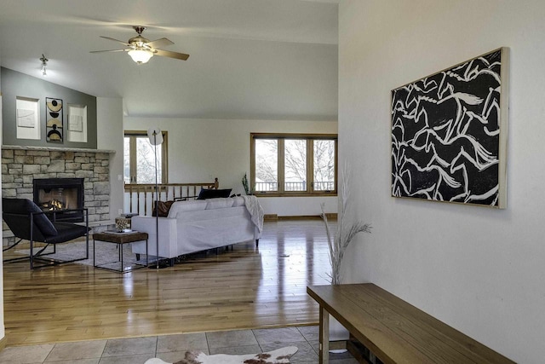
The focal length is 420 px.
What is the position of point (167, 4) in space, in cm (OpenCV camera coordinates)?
(-108, -182, 427)

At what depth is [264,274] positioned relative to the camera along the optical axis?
208 inches

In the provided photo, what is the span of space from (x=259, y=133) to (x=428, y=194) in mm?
8821

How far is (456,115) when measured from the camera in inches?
81.9

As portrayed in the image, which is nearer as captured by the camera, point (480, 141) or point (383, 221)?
point (480, 141)

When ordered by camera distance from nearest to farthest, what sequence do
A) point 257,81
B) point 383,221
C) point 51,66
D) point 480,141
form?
point 480,141, point 383,221, point 51,66, point 257,81

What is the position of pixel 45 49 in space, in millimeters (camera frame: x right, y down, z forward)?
(-3665, -2132, 6715)

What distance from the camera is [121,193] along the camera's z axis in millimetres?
8875

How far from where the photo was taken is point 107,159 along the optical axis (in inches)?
344

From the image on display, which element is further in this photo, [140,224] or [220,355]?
[140,224]

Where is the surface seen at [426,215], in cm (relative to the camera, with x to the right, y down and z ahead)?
(89, 19, 239)

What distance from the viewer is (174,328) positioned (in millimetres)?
3434

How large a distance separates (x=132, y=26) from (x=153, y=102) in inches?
156

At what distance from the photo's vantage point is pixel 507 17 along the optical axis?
177 centimetres

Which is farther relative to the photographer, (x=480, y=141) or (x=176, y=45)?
(x=176, y=45)

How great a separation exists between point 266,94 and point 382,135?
689 cm

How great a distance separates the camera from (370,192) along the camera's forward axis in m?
3.06

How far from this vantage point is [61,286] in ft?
15.6

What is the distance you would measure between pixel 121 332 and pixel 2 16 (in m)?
3.80

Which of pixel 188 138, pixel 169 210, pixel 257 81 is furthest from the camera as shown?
pixel 188 138

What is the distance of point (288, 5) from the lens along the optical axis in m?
3.94

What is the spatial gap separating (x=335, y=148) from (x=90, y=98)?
20.5ft

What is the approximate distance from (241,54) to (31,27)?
342 cm
